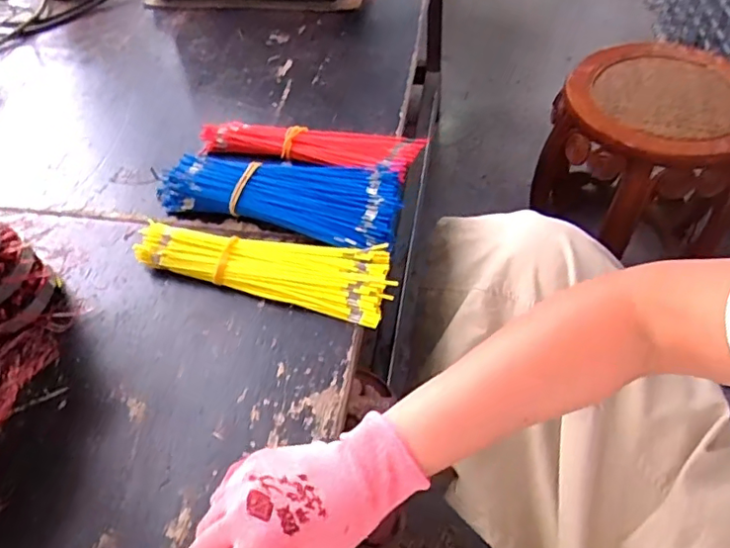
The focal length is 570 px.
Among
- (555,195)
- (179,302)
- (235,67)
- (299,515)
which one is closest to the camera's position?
(299,515)

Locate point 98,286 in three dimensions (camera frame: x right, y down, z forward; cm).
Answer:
(-25.4, 1.1, 53.9)

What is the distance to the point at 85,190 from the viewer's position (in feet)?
2.02

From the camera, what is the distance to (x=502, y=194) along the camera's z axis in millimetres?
1382

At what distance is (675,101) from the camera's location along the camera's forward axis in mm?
906

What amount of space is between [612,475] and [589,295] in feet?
0.55

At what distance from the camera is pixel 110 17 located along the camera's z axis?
2.804 ft

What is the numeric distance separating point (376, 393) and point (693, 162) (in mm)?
580

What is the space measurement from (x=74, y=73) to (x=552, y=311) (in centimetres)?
72.9

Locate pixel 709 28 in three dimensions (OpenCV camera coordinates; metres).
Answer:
(0.701, -0.500, 1.137)

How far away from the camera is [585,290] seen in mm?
389

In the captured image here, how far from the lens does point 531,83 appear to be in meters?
1.55

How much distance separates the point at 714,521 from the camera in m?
0.41

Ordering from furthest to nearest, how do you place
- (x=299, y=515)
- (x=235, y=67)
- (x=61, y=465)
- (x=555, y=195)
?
1. (x=555, y=195)
2. (x=235, y=67)
3. (x=61, y=465)
4. (x=299, y=515)

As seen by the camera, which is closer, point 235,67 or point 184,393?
point 184,393

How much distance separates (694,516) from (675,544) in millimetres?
25

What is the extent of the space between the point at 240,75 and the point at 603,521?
64.5cm

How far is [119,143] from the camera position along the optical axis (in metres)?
0.68

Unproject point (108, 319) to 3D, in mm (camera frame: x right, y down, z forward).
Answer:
(-234, 41, 516)

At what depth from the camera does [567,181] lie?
124.3 cm

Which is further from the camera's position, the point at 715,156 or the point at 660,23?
the point at 660,23

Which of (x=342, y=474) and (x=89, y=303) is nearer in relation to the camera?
(x=342, y=474)

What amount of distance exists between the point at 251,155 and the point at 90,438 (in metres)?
0.33
